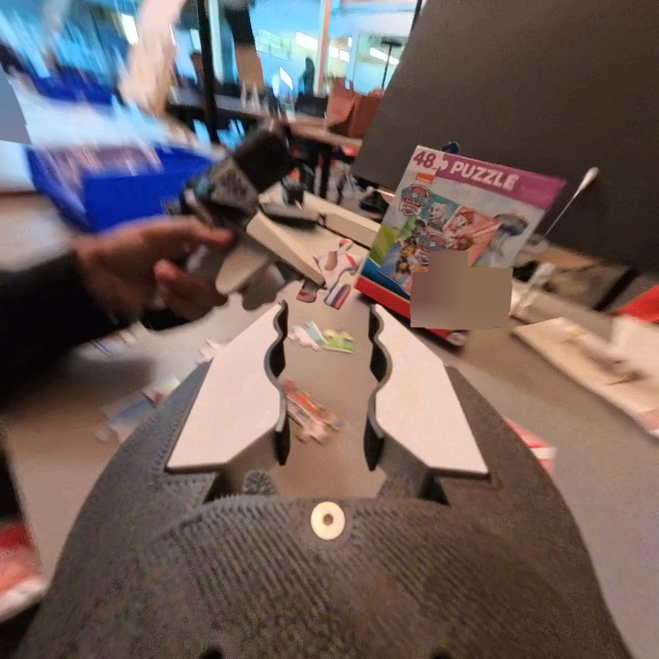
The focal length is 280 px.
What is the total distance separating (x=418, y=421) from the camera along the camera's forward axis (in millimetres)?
73

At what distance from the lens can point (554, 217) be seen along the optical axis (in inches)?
13.51

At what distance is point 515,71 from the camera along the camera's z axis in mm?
358

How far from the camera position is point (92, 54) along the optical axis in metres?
3.538

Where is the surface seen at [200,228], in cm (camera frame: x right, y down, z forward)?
(-9.3, -7.3, 20.0)

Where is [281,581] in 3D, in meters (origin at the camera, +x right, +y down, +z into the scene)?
(-0.007, 0.039, 0.043)

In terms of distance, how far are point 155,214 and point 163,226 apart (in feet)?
1.346

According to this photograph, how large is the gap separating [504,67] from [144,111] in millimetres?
1152

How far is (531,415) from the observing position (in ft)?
1.013

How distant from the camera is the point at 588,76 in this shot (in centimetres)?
31.9

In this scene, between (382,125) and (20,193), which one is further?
(20,193)

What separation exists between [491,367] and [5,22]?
19.423 ft

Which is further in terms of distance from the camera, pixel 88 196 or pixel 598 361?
pixel 88 196

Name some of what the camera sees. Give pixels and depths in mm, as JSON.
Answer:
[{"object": "puzzle box", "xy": [463, 217], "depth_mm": 348}, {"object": "grey bench", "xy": [481, 410], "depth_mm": 76}]

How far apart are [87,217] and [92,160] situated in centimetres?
19.4

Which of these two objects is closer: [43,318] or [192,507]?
[192,507]

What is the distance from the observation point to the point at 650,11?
289 mm

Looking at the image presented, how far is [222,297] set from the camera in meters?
0.235
